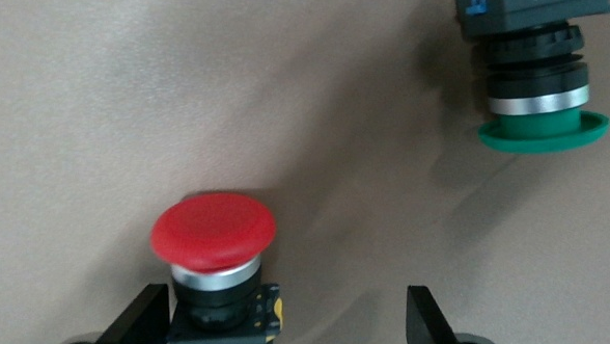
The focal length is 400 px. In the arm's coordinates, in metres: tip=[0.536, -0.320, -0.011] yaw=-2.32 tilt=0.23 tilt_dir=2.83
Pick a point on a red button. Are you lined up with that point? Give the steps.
Red button: at (215, 246)
Going straight down, the gripper lands at: (289, 292)
Offset right in the image ≈ -0.023 m
Offset up in the image ≈ 0.039 m
Image right, in the arm's axes = (cos(yaw), sin(yaw)) = (cos(-2.32), sin(-2.32)) = (-0.681, -0.732)
Image up, in the arm's axes = (-sin(yaw), cos(yaw)) = (0.732, -0.681)
Move = offset right · image right + offset up · image up = -0.023 · (-0.681, -0.732) + 0.039 · (0.732, -0.681) = (0.044, -0.010) m
Goal = tip + move = (0.536, -0.320) + (0.044, -0.010) = (0.580, -0.330) m
Length of the move = √(0.044² + (-0.010)²) = 0.045 m
Lined up (within 0.02 m)? 0.045 ≥ 0.02, so no
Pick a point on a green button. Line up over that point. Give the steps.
Green button: at (534, 44)
Going straight down, the gripper lands at: (289, 292)
Offset right in the image ≈ 0.074 m
Offset up in the image ≈ 0.099 m
Image right, in the arm's axes = (cos(yaw), sin(yaw)) = (cos(-2.32), sin(-2.32)) = (-0.681, -0.732)
Image up, in the arm's axes = (-sin(yaw), cos(yaw)) = (0.732, -0.681)
Move = offset right · image right + offset up · image up = 0.074 · (-0.681, -0.732) + 0.099 · (0.732, -0.681) = (0.022, -0.122) m
Goal = tip + move = (0.536, -0.320) + (0.022, -0.122) = (0.558, -0.442) m
Length of the move = √(0.022² + (-0.122)²) = 0.124 m
Lined up already (within 0.02 m)? 0.124 ≥ 0.02, so no
